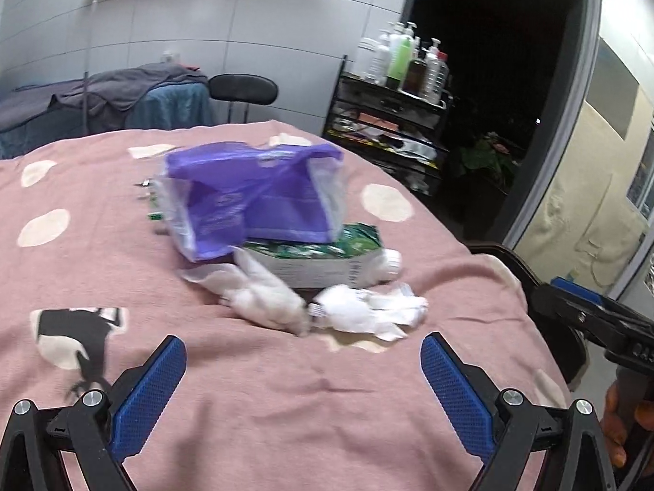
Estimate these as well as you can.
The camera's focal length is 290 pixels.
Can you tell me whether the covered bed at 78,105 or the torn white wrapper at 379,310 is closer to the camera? torn white wrapper
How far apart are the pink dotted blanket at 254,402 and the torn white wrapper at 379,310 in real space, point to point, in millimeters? 112
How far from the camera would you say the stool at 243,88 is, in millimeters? 1108
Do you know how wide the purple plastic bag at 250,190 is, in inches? 2.8
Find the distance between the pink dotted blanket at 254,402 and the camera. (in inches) 5.2
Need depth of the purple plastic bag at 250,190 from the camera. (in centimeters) 20.9
